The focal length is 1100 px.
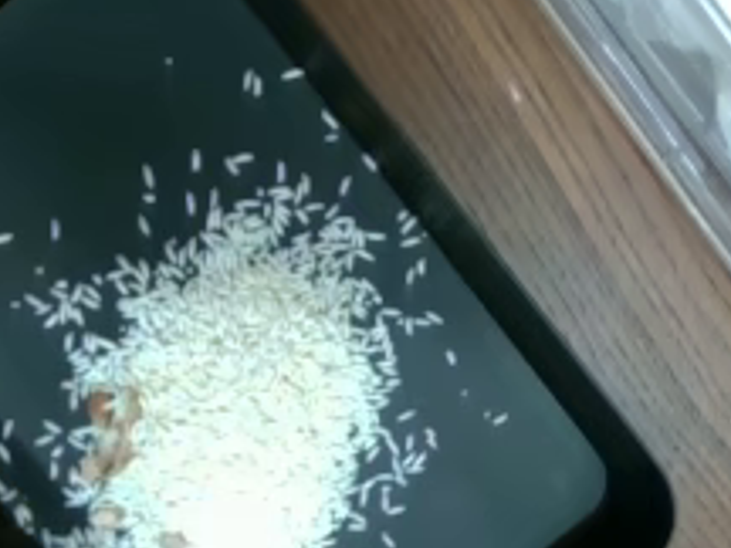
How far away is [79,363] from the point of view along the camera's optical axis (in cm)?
36.1

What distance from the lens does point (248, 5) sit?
14.01 inches

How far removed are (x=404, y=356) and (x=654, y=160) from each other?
105 millimetres

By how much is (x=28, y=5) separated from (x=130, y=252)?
0.081 meters

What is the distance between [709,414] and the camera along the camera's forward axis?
0.377 metres

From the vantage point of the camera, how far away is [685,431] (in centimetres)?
37.7

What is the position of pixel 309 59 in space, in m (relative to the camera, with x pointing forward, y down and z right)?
(0.358, -0.067, -0.017)

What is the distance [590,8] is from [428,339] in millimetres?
117

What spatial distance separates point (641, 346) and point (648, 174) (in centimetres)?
5.8

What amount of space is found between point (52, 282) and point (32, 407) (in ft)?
0.138

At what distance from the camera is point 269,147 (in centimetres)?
36.0

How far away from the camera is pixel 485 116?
14.31 inches

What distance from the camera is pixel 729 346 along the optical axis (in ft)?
1.232

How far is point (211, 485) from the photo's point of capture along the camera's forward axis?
367mm

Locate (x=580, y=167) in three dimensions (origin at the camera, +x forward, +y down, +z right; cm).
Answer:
(36.7, -3.4, 7.1)

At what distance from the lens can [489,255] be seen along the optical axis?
367mm

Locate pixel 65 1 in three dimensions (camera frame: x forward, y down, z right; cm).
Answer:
(35.2, -8.3, -9.2)

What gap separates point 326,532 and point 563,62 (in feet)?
0.572
